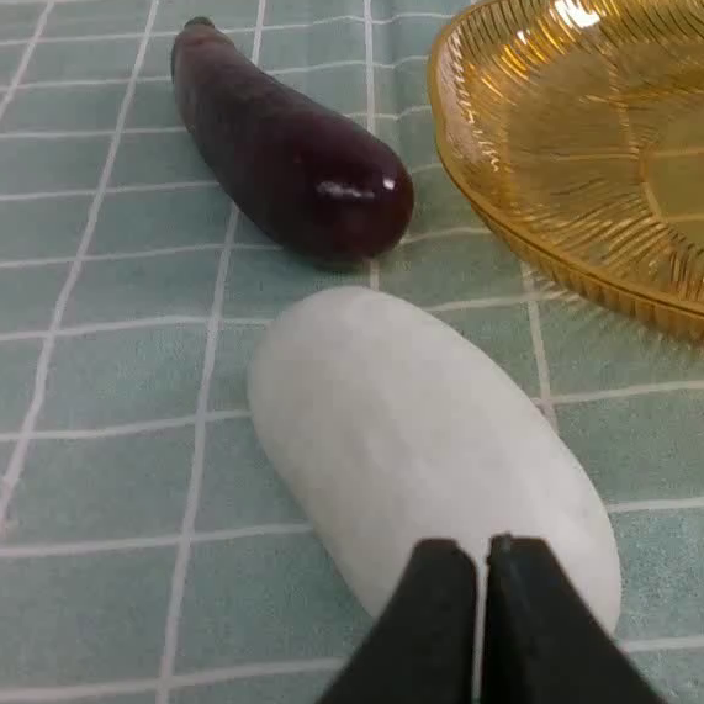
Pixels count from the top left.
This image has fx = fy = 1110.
### Do you know how wide the eggplant at (286, 147) is in cm? Just the number.
4.0

### camera to the eggplant at (286, 147) distance pls
I need it in cm. Just the number.
32.7

